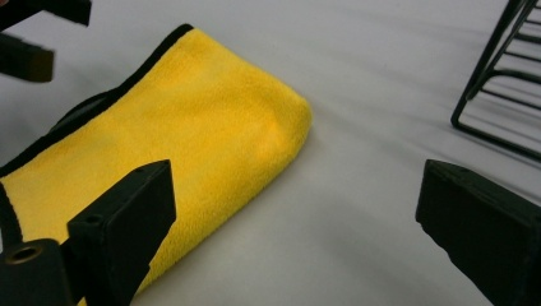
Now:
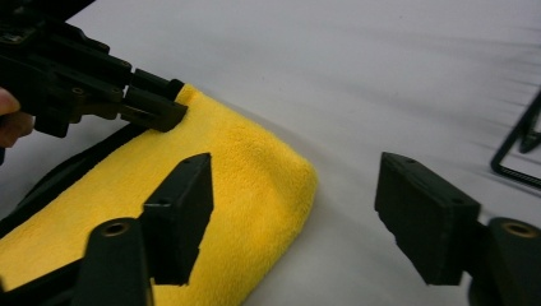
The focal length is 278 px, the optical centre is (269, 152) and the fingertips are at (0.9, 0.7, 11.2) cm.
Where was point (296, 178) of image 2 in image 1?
[295, 112]
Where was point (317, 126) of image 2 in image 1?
[315, 83]
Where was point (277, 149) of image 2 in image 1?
[282, 90]
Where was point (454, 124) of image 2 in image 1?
[425, 90]
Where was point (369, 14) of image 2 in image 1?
out of view
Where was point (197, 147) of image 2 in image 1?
[211, 87]
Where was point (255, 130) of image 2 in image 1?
[265, 75]
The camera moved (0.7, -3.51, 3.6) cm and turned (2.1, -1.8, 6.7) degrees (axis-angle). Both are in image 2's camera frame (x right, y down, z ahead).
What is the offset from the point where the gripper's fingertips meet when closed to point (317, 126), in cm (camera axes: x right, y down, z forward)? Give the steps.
In image 1: (315, 83)
Lens distortion: small
With the camera's turn undone = (315, 83) rotated by (-2.1, 1.8, -6.7) degrees = (316, 88)
Shift in y = 88 − 126 = -38 px
Pixels from centre = 88 − 152 = -64 px
Depth = (focal length × move down − pixels from centre × move ahead) / shift = (278 × (-3.51) − (-64) × 3.6) / (-38) = (-975.78 − (-230.4)) / (-38) = -745.38 / (-38) = 19.6 cm
Right of the camera = (x − centre x) × depth / focal length = (317 − 269) × 19.6 / 278 = 3.4 cm
Down from the camera = (y − centre y) × depth / focal length = (126 − 152) × 19.6 / 278 = -1.8 cm
Offset = (right, down, depth) − fingertips = (3.4, -1.8, 19.6) − (0.9, 0.7, 11.2) = (2.5, -2.5, 8.4) cm
Is that point where the fingertips would close? no
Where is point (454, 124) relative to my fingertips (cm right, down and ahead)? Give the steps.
In image 1: (425, 90)
Lens distortion: small
With the camera's turn undone = (425, 90) rotated by (-2.1, 1.8, -6.7) degrees = (427, 81)
Shift in y = 81 − 124 = -43 px
Pixels from centre = 81 − 152 = -71 px
Depth = (focal length × move down − pixels from centre × move ahead) / shift = (278 × (-3.51) − (-71) × 3.6) / (-43) = (-975.78 − (-255.6)) / (-43) = -720.18 / (-43) = 16.7 cm
Right of the camera = (x − centre x) × depth / focal length = (454 − 269) × 16.7 / 278 = 11.1 cm
Down from the camera = (y − centre y) × depth / focal length = (124 − 152) × 16.7 / 278 = -1.7 cm
Offset = (right, down, depth) − fingertips = (11.1, -1.7, 16.7) − (0.9, 0.7, 11.2) = (10.2, -2.4, 5.5) cm
Is that point where the fingertips would close? no
